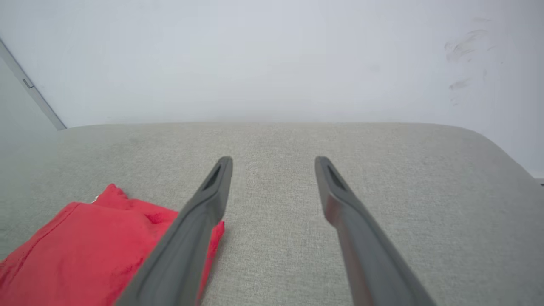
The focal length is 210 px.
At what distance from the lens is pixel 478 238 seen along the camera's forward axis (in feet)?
0.696

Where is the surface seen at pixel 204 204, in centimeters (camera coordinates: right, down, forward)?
(-2.5, 2.0, 7.8)

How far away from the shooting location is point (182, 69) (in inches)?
23.80

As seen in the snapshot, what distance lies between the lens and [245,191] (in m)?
0.289

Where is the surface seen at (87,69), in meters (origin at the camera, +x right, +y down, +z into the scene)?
(-0.613, -0.271, 0.669)

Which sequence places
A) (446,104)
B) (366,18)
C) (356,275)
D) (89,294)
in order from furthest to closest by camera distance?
1. (446,104)
2. (366,18)
3. (89,294)
4. (356,275)

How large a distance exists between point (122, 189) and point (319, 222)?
0.297 m

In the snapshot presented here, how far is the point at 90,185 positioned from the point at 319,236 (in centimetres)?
36.9

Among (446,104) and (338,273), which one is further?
(446,104)

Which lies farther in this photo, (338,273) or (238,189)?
(238,189)

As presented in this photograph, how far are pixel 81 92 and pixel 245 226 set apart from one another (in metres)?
0.880

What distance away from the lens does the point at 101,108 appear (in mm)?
761

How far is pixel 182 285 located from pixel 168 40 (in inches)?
26.08

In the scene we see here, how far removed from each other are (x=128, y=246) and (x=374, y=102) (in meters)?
0.602

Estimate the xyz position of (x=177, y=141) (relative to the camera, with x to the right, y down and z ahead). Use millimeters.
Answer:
(-191, -19, 422)

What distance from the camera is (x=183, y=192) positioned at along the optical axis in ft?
0.978

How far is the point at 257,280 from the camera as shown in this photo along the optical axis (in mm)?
199

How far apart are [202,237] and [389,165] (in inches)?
12.31

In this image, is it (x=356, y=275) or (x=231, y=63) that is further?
(x=231, y=63)

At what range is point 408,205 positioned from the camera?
250 mm

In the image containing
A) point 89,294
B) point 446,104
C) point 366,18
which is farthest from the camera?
point 446,104

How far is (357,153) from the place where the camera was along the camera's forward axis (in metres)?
0.339

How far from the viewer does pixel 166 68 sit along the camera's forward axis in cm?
61.5
